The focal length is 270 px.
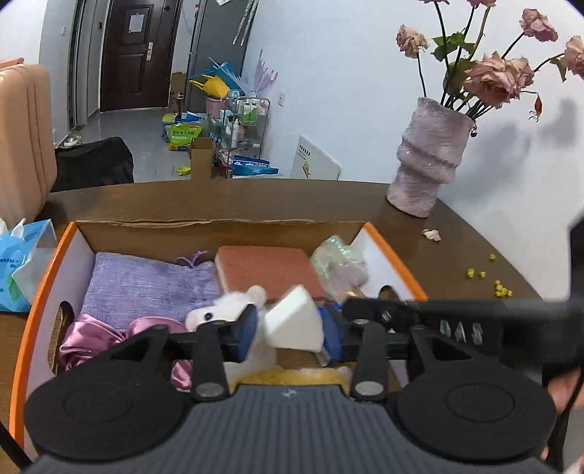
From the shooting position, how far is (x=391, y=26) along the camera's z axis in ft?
2.354

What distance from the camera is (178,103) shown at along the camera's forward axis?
2927 mm

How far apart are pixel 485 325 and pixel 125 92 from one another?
15.583 feet

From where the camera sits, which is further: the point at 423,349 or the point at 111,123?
the point at 111,123

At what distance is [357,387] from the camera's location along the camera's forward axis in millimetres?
61

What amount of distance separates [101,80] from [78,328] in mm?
4676

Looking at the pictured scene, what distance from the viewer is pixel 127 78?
307.4 cm

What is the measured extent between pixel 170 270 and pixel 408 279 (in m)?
0.234

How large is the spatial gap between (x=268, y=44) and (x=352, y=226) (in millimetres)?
2100

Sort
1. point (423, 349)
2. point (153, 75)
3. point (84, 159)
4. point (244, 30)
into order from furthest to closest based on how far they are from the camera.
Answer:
point (153, 75)
point (244, 30)
point (84, 159)
point (423, 349)

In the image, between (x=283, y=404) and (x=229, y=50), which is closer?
(x=283, y=404)

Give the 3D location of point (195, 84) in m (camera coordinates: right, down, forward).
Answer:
(-0.896, -1.506, 2.145)

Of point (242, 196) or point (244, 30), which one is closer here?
point (242, 196)

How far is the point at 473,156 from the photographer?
1.860ft

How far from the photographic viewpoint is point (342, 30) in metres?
0.964

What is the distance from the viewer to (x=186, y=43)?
122.02 inches

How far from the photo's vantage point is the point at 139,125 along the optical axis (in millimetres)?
2848

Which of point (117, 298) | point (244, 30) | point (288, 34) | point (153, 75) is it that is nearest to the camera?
point (117, 298)

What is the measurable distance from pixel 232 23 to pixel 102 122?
2.250m

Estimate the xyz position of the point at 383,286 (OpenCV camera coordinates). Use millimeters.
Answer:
(99, 45, 279)

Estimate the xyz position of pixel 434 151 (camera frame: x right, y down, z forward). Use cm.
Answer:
(26.9, -17.2, 44.0)

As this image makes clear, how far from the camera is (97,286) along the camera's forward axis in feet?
0.644

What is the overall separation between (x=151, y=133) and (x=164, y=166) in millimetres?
1017
